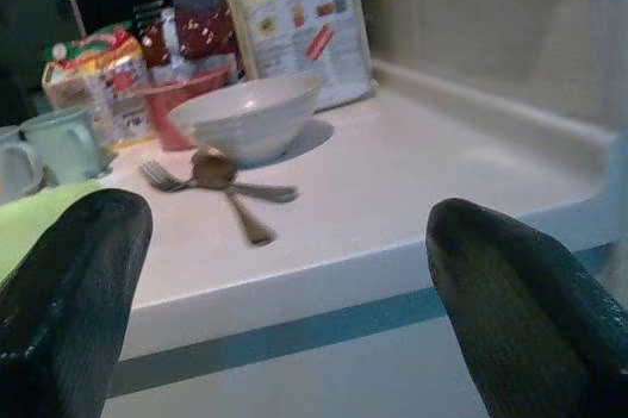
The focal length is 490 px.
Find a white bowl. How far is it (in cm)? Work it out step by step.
Position in the image: (250, 120)
Opposite edges: (192, 138), (315, 107)
Size in the image = √((315 - 192)² + (138 - 107)²) = 127 px
True size ≈ 12.1 cm
Distance from the camera = focal length × true size / size in the image = 490 × 12.1 / 127 = 46.7 cm
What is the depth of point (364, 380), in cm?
34.4
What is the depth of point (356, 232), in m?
0.318
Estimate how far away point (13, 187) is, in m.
0.536
